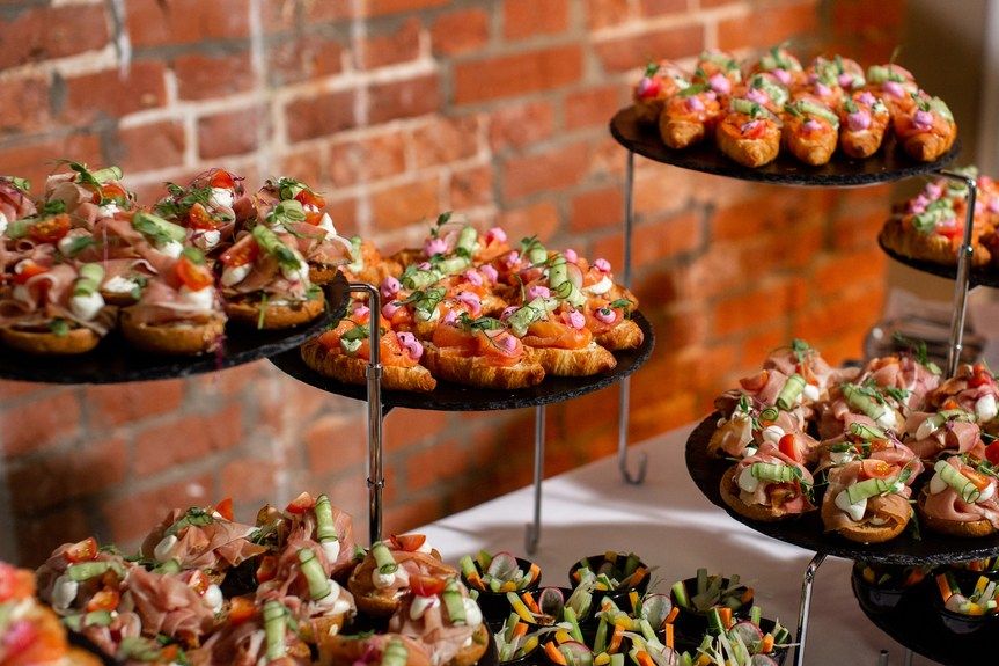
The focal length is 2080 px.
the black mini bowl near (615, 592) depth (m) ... 1.70
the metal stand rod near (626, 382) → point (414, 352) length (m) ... 0.39
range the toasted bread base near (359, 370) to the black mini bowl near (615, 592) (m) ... 0.28
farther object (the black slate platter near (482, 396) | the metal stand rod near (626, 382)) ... metal stand rod
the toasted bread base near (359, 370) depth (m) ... 1.64
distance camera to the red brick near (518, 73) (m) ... 2.46
